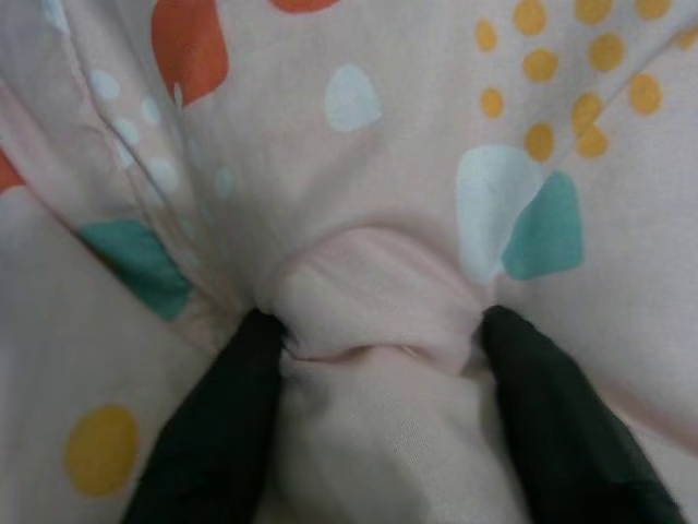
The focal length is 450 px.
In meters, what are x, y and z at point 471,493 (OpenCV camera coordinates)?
(0.019, 0.036, 0.069)

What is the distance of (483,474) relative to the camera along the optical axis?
75mm

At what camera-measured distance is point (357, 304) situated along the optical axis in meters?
0.079

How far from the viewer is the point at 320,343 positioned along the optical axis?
78mm

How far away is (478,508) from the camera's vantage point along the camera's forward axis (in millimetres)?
67

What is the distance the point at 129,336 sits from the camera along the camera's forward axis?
3.41 inches

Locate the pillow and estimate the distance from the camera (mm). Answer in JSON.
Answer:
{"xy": [371, 295], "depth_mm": 79}

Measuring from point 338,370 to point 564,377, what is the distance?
3.9 centimetres

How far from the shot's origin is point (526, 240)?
0.098 m

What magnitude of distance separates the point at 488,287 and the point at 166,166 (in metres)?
0.070

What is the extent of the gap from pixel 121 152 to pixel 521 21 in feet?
0.284

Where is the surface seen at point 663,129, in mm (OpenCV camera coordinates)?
(63, -27, 90)

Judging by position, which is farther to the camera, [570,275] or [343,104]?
[570,275]

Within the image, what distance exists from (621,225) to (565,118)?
0.083ft

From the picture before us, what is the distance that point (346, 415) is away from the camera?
0.073 metres

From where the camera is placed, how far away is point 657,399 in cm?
8.7
